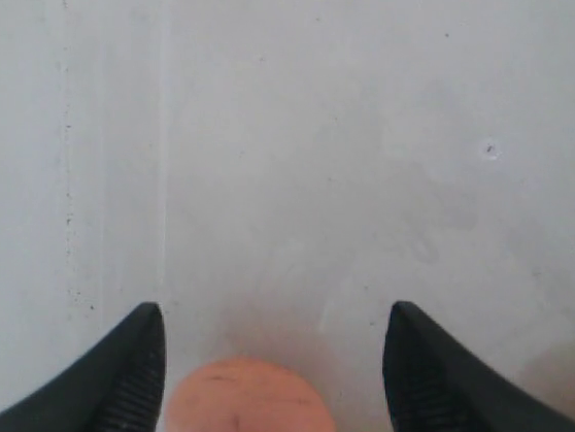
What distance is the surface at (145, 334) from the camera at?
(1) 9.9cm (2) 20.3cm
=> (1)
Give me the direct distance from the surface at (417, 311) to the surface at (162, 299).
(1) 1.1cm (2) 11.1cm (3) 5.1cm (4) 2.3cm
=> (2)
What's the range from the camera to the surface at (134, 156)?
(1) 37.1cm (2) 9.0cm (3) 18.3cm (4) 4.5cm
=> (3)
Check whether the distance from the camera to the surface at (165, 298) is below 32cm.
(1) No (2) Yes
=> (2)
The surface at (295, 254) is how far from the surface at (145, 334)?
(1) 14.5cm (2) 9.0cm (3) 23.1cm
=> (2)
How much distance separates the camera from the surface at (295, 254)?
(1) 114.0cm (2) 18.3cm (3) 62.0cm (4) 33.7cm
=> (2)
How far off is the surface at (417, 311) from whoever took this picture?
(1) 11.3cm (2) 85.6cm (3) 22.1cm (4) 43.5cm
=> (1)
